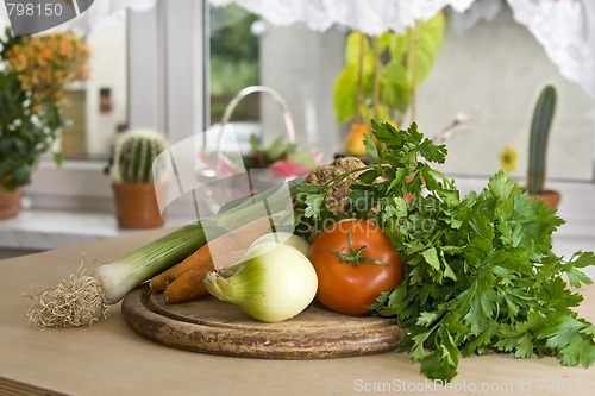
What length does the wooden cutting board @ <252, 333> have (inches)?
9.0

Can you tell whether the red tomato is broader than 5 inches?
Nope

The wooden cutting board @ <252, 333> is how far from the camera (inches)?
37.5

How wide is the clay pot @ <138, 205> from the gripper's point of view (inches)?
3.6

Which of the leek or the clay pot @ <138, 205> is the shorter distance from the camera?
leek

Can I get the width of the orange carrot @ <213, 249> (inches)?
1.0

